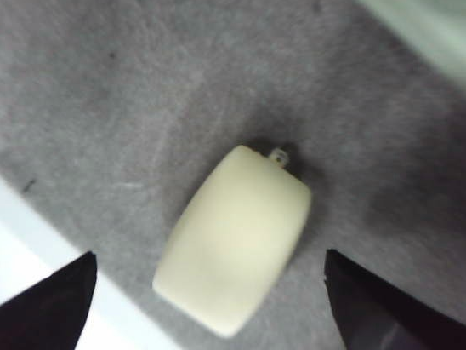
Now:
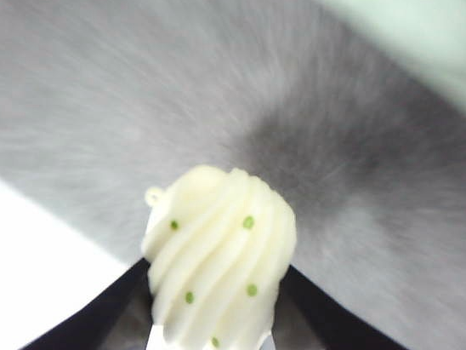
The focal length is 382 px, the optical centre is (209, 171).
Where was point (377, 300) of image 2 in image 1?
out of view
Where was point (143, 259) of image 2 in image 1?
on the gripper
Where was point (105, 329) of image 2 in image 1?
on the gripper
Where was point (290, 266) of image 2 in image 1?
on the gripper
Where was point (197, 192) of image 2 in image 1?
moved
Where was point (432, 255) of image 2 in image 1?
out of view
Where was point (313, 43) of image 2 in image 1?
out of view
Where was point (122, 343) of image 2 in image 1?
on the gripper
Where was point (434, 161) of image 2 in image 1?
out of view
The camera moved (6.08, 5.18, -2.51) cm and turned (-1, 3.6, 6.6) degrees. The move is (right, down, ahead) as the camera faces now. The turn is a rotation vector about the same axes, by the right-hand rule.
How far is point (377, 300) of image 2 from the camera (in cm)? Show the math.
In image 1: out of view, so can't triangulate
Depth by eye: about 18.7 cm
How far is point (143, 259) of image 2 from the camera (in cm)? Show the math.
In image 1: it moves with the camera, so can't triangulate
Depth by eye: about 11.4 cm
